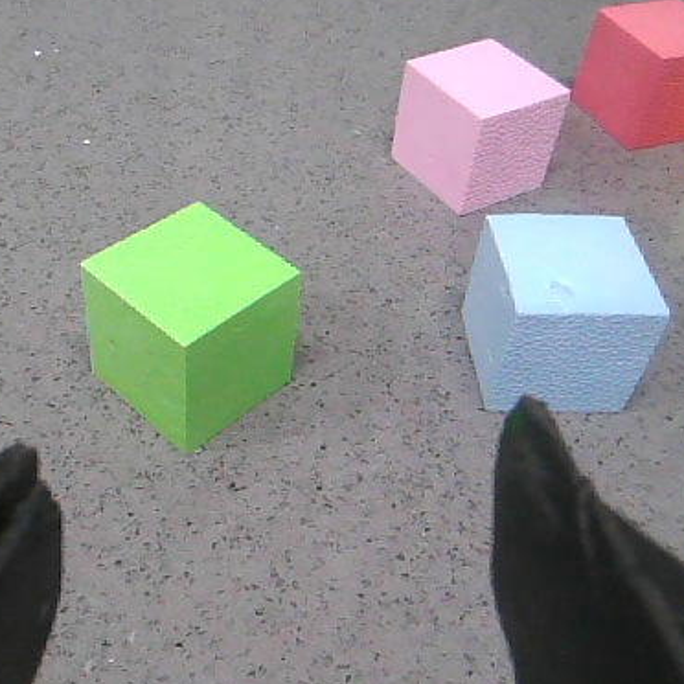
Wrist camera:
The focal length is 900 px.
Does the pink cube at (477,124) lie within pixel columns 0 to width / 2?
no

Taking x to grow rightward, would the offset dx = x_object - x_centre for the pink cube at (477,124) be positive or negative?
positive

